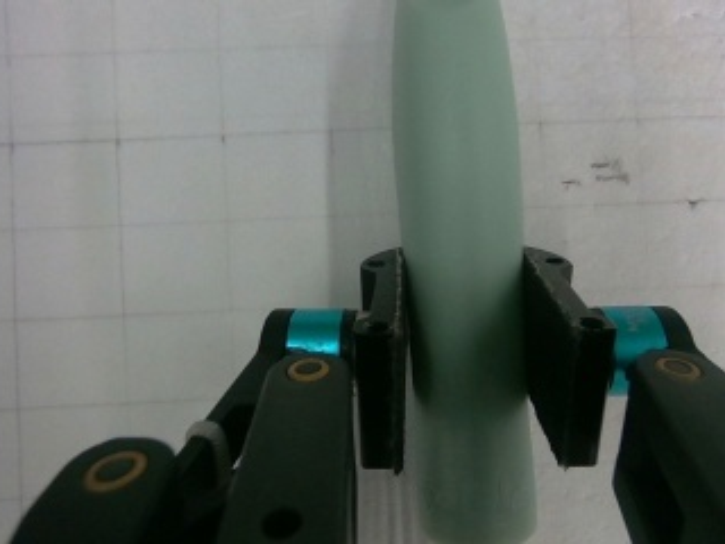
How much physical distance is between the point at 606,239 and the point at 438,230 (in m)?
0.051

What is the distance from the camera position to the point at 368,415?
0.236 ft

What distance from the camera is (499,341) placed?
0.265 feet

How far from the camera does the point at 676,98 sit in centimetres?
10.8

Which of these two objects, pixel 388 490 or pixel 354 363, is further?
pixel 388 490

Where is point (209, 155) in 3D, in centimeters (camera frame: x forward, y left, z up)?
(11.5, 3.4, 2.6)

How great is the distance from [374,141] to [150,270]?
0.191 feet

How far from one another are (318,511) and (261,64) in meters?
0.099

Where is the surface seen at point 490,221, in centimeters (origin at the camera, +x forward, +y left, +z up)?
(8.1, -2.2, 0.9)

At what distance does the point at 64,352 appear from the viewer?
0.116 m

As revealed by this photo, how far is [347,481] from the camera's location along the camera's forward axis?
5.1 centimetres

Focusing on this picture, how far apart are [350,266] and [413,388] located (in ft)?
0.117

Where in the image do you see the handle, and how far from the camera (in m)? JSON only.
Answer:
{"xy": [456, 171], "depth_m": 0.081}

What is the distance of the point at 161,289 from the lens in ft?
0.377

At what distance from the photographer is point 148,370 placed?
0.115 metres

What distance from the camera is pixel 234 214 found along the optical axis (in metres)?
0.114

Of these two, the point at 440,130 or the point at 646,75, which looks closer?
the point at 440,130
